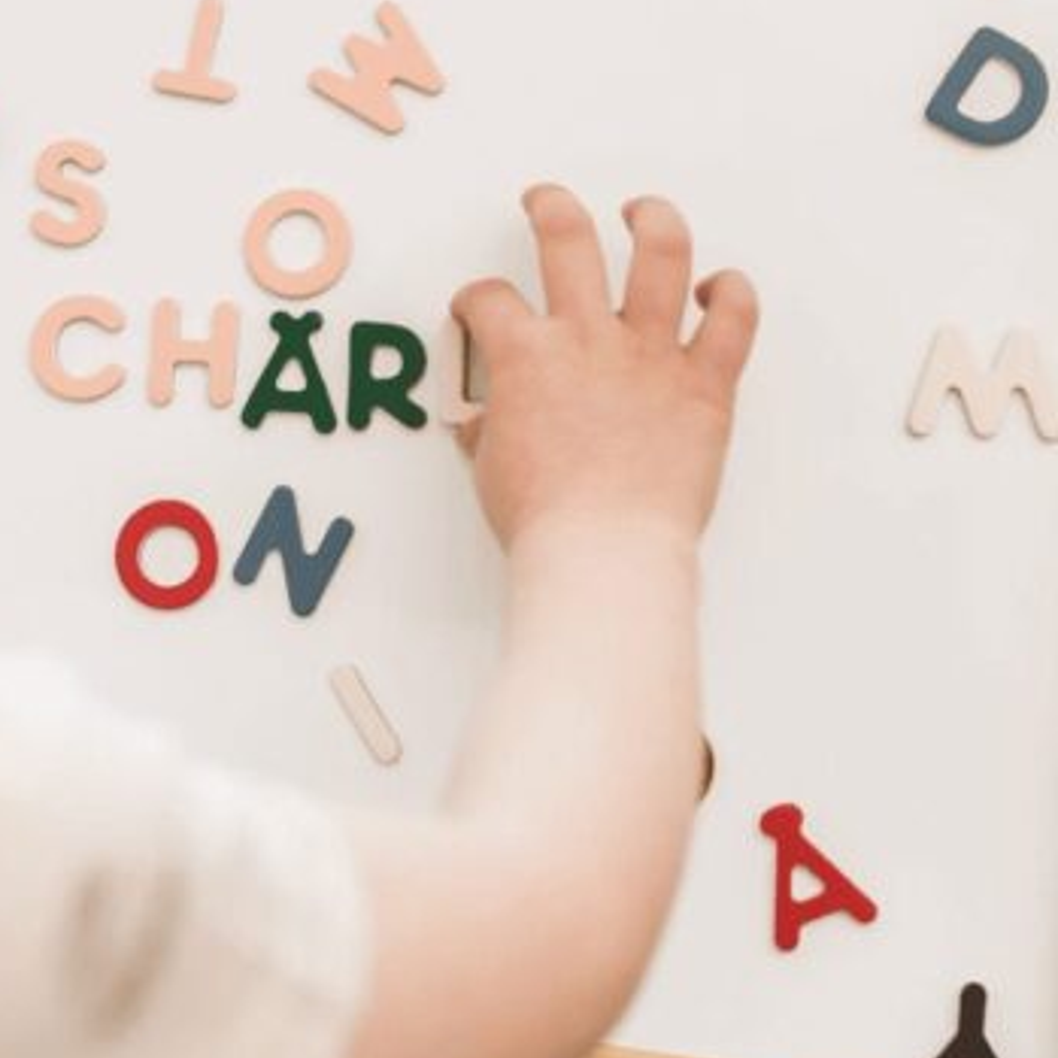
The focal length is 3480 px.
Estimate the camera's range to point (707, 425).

0.853 metres

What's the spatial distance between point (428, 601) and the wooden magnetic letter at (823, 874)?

0.120 metres

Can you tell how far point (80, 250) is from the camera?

0.938 metres

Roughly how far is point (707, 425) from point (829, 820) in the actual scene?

0.104 metres

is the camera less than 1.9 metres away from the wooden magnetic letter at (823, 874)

Yes

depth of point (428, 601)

0.897 metres

